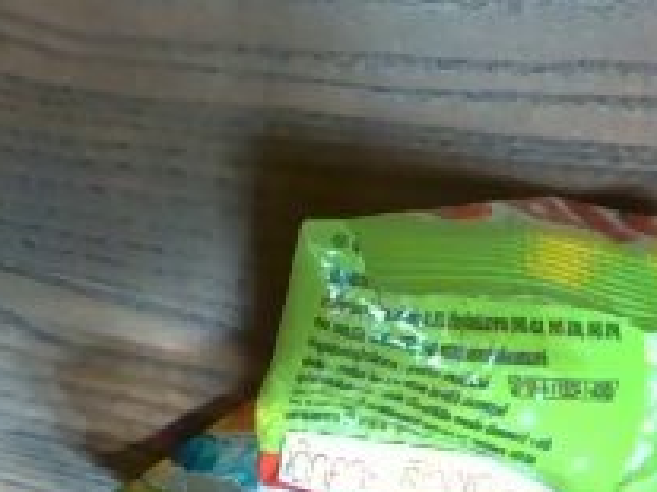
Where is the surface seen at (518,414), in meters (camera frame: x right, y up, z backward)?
(0.028, -0.026, -0.172)

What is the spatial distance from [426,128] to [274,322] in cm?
5.0

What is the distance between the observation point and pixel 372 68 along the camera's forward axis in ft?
0.66

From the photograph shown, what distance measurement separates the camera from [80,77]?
0.19 metres

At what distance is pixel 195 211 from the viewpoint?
0.679 feet

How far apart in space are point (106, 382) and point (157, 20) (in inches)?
3.12

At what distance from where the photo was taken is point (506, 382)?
169 mm

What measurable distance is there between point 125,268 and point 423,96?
0.07 m

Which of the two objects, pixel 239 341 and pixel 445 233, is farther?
pixel 239 341

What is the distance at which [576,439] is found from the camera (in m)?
0.18

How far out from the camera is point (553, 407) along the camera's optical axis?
0.566 ft

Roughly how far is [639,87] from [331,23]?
0.06 m

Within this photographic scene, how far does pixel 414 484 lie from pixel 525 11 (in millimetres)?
88

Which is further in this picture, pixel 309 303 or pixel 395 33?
pixel 395 33

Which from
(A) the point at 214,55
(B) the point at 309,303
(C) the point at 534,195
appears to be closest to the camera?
(B) the point at 309,303

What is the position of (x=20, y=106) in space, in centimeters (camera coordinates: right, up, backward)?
(-5.9, 2.7, -19.3)

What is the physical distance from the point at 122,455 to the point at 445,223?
0.330 ft

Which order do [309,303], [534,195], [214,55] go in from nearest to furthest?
[309,303]
[214,55]
[534,195]

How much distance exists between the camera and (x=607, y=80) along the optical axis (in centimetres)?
20.9

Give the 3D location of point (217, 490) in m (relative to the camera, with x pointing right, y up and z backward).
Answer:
(-0.022, -0.049, -0.206)

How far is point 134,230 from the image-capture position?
0.678 ft

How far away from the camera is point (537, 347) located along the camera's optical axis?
0.17 metres

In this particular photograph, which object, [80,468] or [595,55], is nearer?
[595,55]
